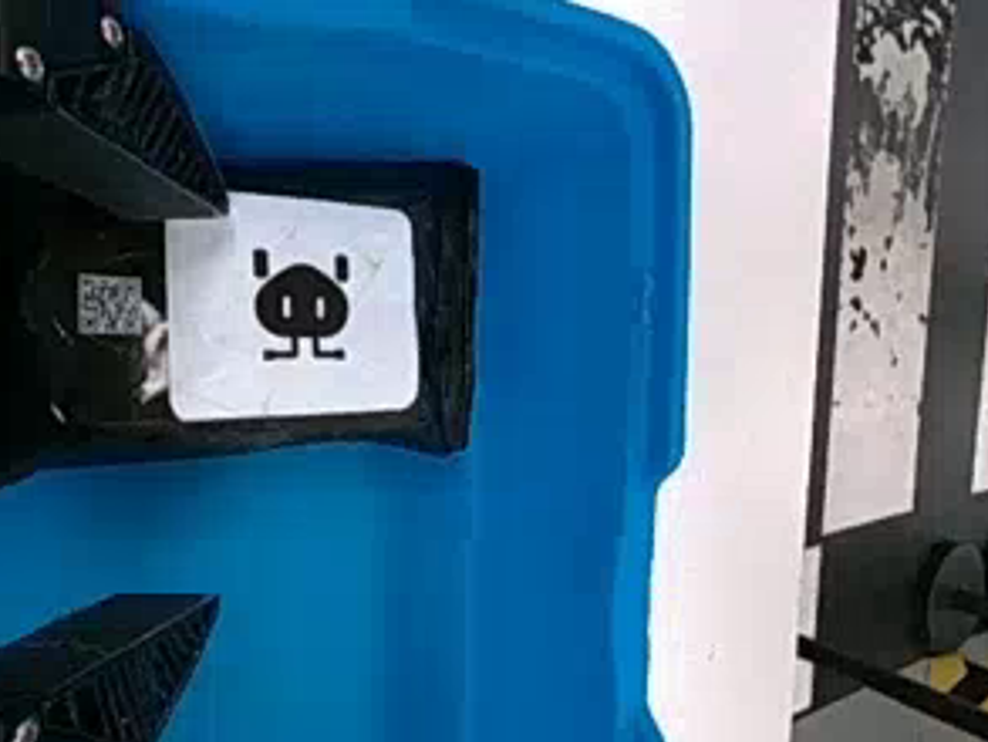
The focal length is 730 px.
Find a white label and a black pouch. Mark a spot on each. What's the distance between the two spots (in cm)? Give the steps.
White label: at (291, 271), depth ≈ 18.6 cm
Black pouch: at (261, 328), depth ≈ 18.2 cm
Difference across the image ≈ 1.6 cm
Depth difference = 18.6 − 18.2 = 0.4 cm
Distance = √(difference across the image² + depth difference²) = √(1.6² + 0.4²) = 1.6 cm
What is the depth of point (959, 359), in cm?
198.8
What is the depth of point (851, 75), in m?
1.59
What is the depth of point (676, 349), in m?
0.20
